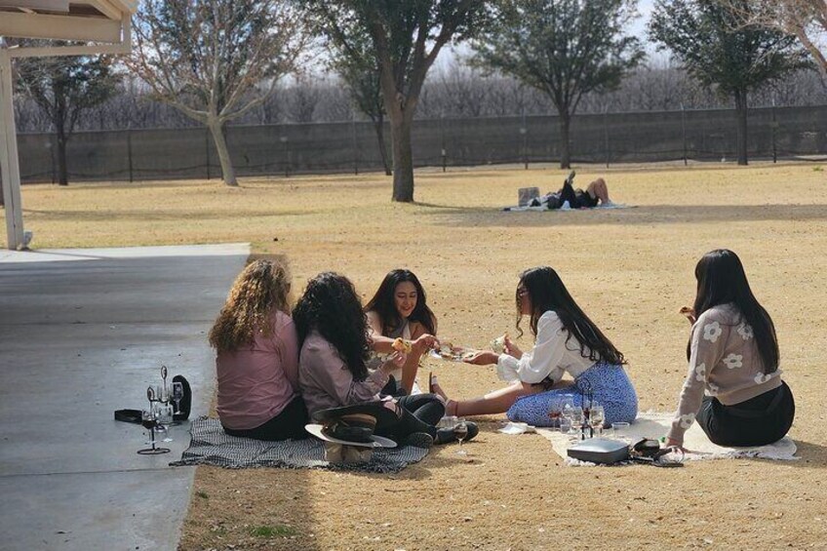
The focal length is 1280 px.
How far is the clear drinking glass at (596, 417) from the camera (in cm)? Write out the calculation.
Edge pixels: (595, 401), (599, 435)
Real span: about 19.6 cm
Apparent span = sqrt((599 - 595)^2 + (435 - 401)^2) = 34 px
Depth = focal length * real span / apparent span = 1280 * 19.6 / 34 = 737.9 cm
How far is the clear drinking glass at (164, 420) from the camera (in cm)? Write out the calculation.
Edge pixels: (163, 402), (165, 442)
Real span: about 22.5 cm
Apparent span = sqrt((165 - 163)^2 + (442 - 402)^2) = 40 px
Depth = focal length * real span / apparent span = 1280 * 22.5 / 40 = 720.0 cm
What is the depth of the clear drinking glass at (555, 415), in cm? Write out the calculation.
Edge pixels: (557, 399), (553, 428)
Real span: about 17.1 cm
Apparent span = sqrt((557 - 553)^2 + (428 - 399)^2) = 29 px
Depth = focal length * real span / apparent span = 1280 * 17.1 / 29 = 754.8 cm
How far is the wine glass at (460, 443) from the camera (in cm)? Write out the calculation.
Edge pixels: (460, 418), (464, 455)
Real span: about 20.6 cm
Apparent span = sqrt((464 - 460)^2 + (455 - 418)^2) = 37 px
Depth = focal length * real span / apparent span = 1280 * 20.6 / 37 = 712.6 cm
